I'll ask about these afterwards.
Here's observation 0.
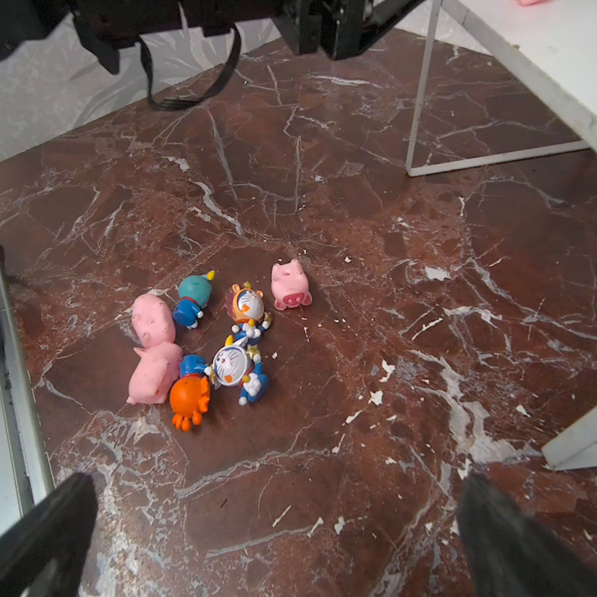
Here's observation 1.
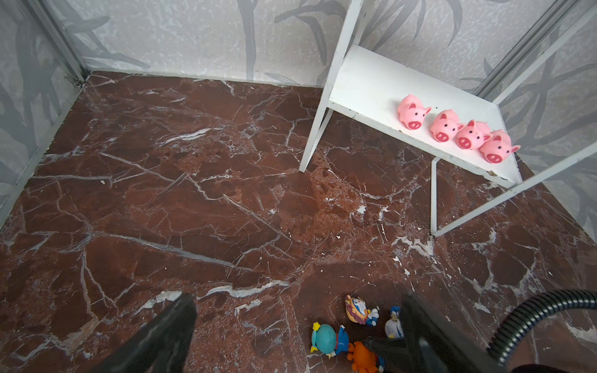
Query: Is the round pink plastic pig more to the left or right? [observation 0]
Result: left
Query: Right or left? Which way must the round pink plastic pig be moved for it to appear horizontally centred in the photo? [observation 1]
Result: left
